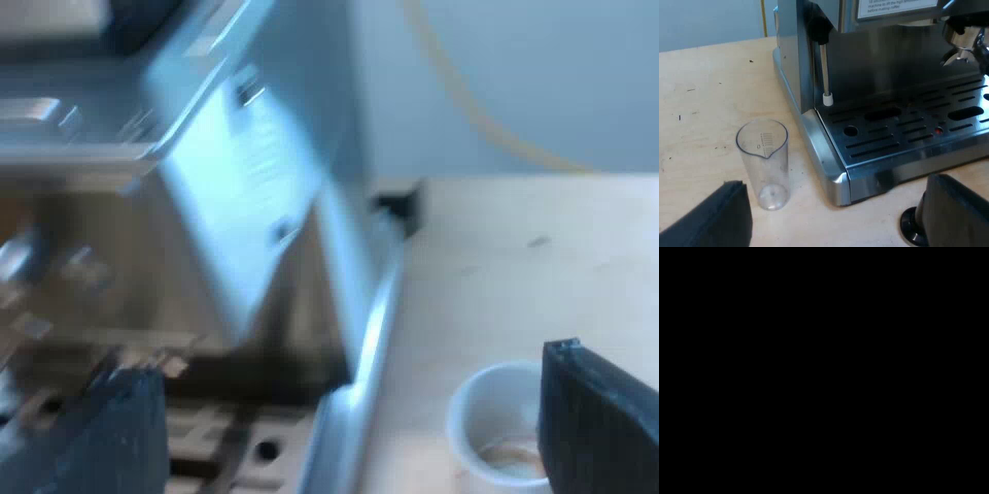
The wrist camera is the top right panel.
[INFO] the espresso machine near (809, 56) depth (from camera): 373 millimetres
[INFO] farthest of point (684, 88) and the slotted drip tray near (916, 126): Point (684, 88)
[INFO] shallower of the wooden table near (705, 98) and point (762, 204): Point (762, 204)
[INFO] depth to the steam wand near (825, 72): 371 millimetres
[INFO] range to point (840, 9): 230 millimetres
